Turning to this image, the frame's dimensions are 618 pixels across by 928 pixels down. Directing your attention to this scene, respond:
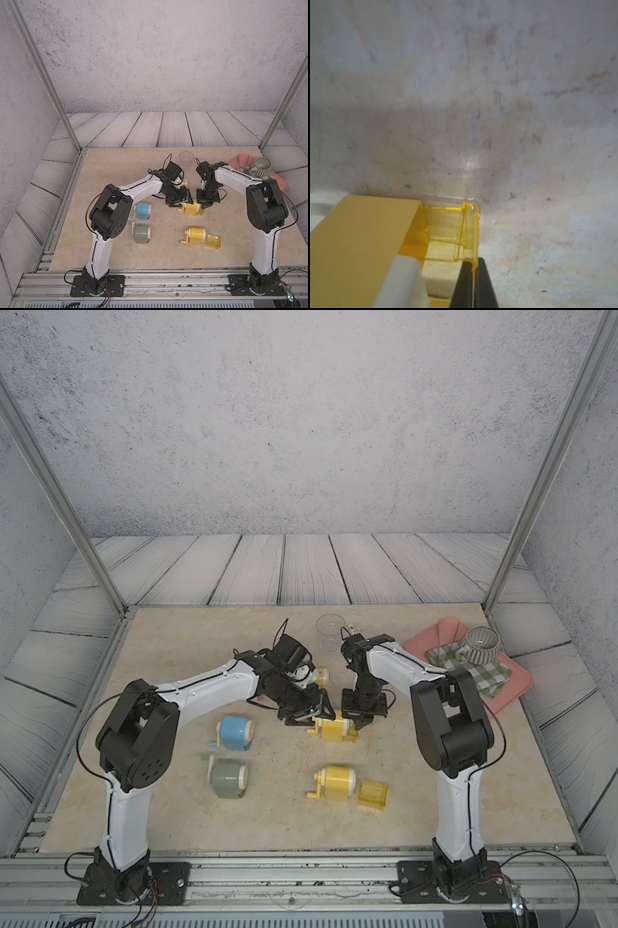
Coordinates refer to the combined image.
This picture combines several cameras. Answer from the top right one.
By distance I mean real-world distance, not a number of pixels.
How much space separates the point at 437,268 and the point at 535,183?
0.379 ft

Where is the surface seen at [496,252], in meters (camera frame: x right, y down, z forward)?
(0.024, 0.067, 0.123)

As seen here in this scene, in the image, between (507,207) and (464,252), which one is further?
(464,252)

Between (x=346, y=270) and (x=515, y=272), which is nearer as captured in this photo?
(x=346, y=270)

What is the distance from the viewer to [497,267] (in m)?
0.134

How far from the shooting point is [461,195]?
3.90 inches

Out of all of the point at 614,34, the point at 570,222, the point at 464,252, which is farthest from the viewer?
the point at 464,252

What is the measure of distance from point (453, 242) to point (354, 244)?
0.207ft

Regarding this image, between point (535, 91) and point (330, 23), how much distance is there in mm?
77

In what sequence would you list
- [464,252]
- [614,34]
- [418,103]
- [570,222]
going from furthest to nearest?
[464,252] > [570,222] > [418,103] > [614,34]

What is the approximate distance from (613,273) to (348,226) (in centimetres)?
17.4

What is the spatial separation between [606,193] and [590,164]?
0.021 metres

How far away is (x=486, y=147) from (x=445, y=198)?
1.61 inches

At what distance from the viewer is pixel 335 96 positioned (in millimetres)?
81

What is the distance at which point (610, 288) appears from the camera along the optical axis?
12.5cm

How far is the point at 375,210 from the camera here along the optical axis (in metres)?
0.096

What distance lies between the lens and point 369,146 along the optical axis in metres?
0.092

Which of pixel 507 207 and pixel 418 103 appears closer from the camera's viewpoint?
pixel 418 103

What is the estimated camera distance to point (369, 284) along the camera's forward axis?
68mm

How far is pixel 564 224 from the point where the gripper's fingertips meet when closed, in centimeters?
5.6

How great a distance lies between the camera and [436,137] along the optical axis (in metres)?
0.083

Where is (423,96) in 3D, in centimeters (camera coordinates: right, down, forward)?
(-1.7, -2.2, 7.4)

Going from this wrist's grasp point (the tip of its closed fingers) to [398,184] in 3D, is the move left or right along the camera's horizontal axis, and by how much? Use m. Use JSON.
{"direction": "left", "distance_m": 0.045}

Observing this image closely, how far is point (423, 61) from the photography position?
67 millimetres

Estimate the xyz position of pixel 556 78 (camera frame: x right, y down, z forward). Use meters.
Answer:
(0.034, -0.026, 0.062)

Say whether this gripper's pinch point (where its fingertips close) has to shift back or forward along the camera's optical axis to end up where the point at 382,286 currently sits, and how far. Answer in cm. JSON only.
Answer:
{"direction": "back", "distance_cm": 2.5}

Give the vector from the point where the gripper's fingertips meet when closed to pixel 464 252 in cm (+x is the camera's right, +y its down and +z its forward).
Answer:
(-0.6, 1.3, 3.0)
